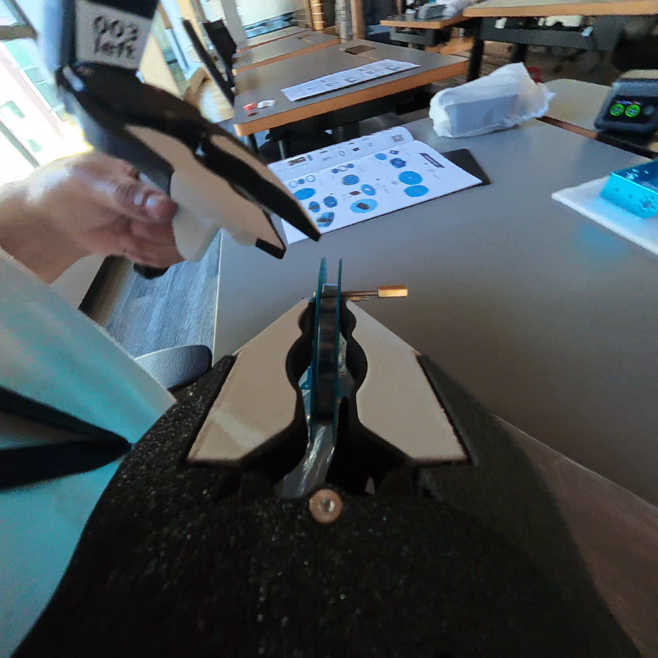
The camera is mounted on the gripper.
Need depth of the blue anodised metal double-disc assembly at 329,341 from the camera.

12.5 cm

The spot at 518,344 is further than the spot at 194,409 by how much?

15.2 cm

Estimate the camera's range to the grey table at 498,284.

27.1 cm

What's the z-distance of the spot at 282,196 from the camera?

17.9 cm

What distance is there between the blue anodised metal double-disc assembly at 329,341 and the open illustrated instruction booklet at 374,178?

42.5 cm

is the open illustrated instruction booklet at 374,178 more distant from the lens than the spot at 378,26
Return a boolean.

False

